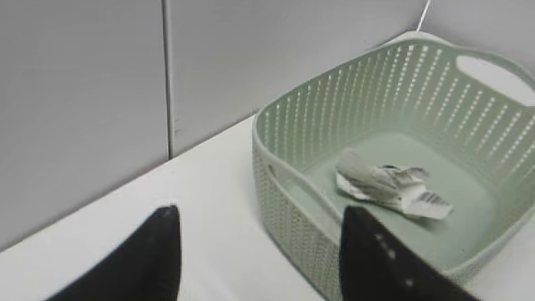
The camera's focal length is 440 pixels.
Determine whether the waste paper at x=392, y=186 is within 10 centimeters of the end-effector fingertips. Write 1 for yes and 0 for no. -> 0
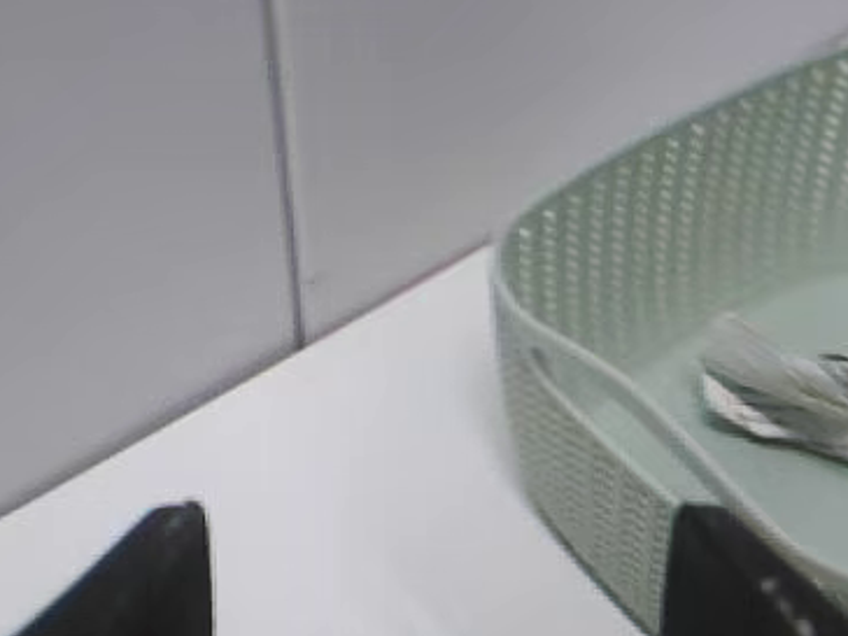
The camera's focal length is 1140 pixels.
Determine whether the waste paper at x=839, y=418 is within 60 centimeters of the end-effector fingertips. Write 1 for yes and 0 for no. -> 1
